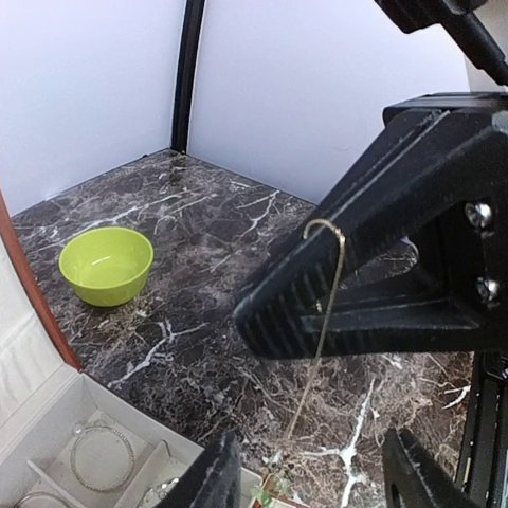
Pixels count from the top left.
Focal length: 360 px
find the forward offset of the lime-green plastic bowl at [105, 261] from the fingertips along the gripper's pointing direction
Approximately 30.9 cm.
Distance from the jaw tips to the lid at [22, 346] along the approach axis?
That'd be 9.8 cm.
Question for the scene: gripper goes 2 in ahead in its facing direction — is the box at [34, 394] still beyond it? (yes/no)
Yes
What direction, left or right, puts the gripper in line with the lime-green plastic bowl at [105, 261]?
Left.
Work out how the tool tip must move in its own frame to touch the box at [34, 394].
Measured from the fingertips in the end effector's frame, the box at [34, 394] lies 21.2 cm to the left, 9.7 cm down and 8.7 cm forward.
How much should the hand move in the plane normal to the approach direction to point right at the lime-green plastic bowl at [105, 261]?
Move 25.5 cm to the left and 8.7 cm down.
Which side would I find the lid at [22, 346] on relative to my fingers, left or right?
Pretty sure it's left.
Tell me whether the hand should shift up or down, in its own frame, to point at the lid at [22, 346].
For pointing at the lid at [22, 346], the required vertical shift in the gripper frame is down.
